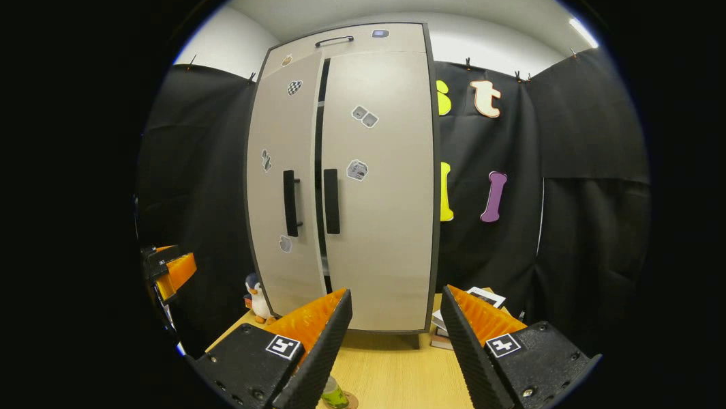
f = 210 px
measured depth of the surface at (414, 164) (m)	0.392
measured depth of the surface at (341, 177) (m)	0.401
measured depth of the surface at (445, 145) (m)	0.819
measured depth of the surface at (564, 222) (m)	0.593
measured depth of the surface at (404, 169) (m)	0.394
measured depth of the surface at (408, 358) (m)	0.426
